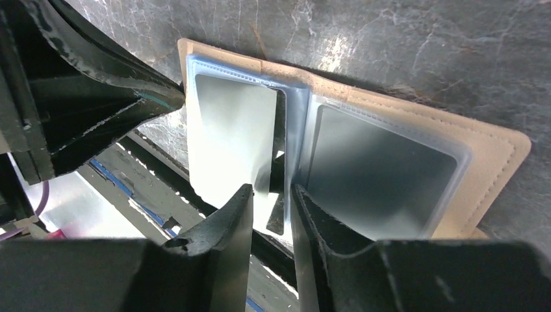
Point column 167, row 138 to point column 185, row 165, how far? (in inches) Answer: 0.9
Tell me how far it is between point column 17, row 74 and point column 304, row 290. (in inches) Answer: 4.0
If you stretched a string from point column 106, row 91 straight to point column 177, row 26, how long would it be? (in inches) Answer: 2.2
